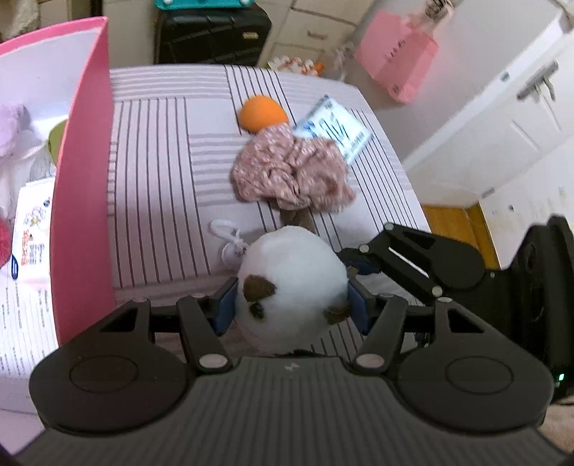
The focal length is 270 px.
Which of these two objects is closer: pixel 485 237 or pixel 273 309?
pixel 273 309

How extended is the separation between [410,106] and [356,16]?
1.643 ft

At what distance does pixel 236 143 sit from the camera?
251mm

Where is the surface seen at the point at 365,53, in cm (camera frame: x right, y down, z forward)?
(28.6, -63.7, 83.7)

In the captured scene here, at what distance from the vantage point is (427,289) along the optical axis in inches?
5.83

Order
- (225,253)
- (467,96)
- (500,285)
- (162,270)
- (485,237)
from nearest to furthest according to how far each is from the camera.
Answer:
(500,285) < (162,270) < (225,253) < (467,96) < (485,237)

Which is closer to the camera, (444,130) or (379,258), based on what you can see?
(379,258)

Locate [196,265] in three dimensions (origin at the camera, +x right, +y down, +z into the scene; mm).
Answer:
(-70, 33, 192)

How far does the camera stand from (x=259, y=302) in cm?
12.3

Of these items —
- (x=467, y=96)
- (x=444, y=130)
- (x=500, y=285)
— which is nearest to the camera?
(x=500, y=285)

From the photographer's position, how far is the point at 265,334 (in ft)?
0.41

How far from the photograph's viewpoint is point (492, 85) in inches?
20.63

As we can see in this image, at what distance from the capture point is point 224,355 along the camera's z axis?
5.9 cm

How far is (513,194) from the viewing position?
1.19m

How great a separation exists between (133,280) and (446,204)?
5.282 ft

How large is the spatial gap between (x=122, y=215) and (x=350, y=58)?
114.6cm

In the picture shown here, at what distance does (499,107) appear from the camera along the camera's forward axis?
0.61 meters

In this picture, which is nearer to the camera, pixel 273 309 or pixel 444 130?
pixel 273 309

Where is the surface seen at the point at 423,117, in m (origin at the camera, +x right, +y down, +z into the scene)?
(0.449, -0.349, 0.769)

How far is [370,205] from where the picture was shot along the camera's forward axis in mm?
285

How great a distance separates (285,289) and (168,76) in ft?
0.91

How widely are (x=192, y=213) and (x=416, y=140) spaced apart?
0.85m

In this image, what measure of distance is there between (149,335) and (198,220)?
0.15 meters
